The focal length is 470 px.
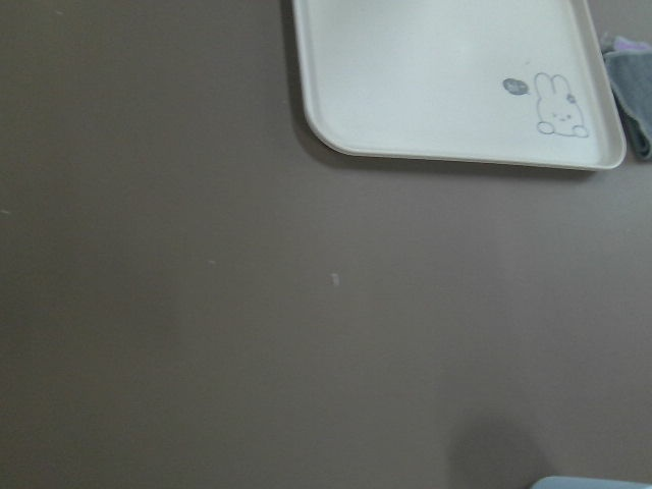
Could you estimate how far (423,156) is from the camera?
353 millimetres

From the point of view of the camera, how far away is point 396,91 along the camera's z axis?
0.369 meters

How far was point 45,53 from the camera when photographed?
286 mm

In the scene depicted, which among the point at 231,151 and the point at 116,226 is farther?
the point at 231,151

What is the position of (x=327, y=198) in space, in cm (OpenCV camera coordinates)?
(0.1, -3.4, 32.8)

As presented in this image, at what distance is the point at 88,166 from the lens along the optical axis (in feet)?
0.917

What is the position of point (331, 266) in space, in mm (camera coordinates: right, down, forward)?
(3, 13, 317)

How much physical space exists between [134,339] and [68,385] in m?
0.039

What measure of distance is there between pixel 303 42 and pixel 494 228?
20.2 centimetres

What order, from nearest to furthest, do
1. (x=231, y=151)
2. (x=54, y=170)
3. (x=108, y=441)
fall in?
(x=108, y=441)
(x=54, y=170)
(x=231, y=151)

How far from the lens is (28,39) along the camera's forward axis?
285 millimetres

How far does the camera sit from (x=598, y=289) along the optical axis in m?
0.393

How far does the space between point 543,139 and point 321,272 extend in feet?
0.792

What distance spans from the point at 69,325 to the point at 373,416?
187 mm

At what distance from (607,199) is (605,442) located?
206 mm

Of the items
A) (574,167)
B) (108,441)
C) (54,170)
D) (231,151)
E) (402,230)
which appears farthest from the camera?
(574,167)

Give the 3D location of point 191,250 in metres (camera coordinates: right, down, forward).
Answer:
(-0.082, 0.002, 0.288)

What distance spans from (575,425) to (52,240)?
0.375 metres

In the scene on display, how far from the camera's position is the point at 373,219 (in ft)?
1.104

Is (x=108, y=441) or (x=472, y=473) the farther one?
(x=472, y=473)

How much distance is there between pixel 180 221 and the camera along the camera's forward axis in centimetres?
29.0

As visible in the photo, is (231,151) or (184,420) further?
(231,151)

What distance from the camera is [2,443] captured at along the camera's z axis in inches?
9.21
